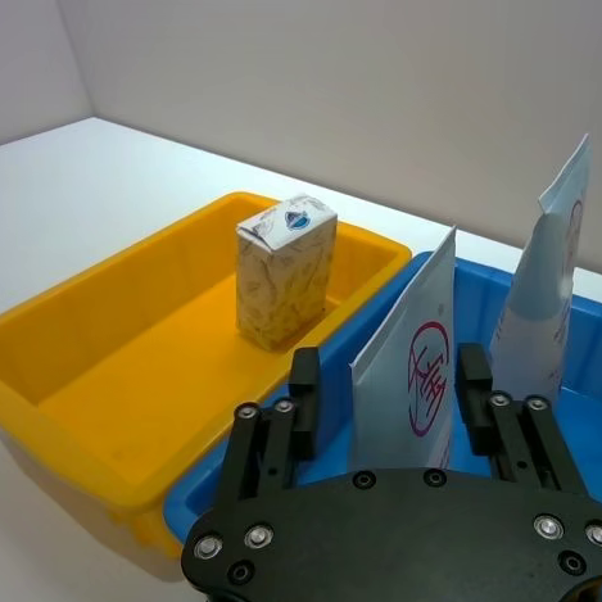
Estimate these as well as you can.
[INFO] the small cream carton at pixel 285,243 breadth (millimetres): 62
